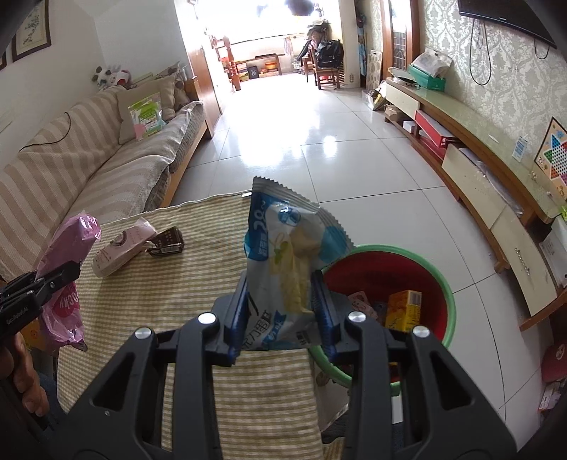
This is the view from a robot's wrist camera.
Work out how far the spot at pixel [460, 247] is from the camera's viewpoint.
About 73.5 cm from the camera.
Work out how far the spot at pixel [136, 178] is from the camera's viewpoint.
About 75.1 cm from the camera.
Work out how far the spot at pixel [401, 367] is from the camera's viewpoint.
About 6.0 cm from the camera.
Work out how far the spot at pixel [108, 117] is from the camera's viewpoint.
About 101.7 cm from the camera.
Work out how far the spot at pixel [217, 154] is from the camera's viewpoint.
About 155.7 cm from the camera.
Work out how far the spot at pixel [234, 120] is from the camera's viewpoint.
About 201.7 cm from the camera.
